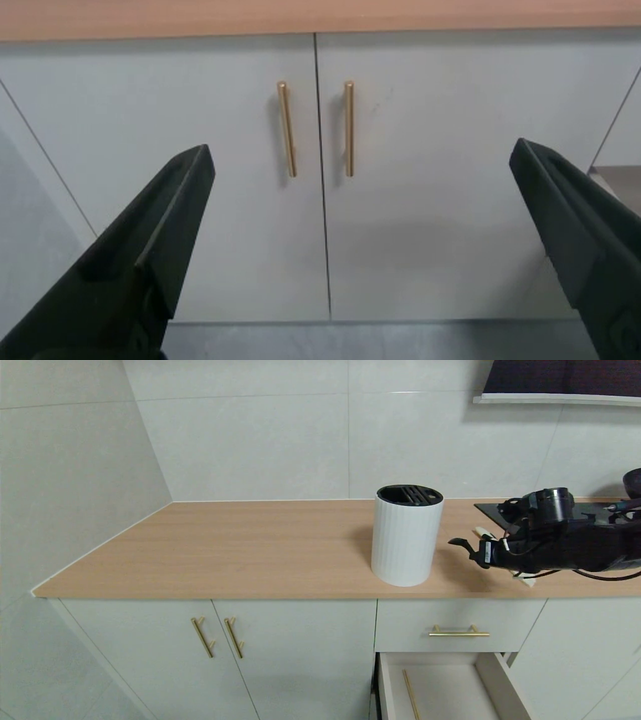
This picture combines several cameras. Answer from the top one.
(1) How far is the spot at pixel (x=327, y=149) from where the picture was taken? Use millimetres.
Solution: Approximately 536 mm.
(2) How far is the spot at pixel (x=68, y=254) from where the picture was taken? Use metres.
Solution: Approximately 0.657 m.
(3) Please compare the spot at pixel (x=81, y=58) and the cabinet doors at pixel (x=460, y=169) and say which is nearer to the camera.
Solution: The spot at pixel (x=81, y=58).
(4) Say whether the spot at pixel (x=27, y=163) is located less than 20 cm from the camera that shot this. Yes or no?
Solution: No.
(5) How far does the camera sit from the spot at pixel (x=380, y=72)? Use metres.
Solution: Approximately 0.460 m.
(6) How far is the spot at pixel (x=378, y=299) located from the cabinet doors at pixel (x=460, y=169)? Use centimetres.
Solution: Approximately 34.2 cm.
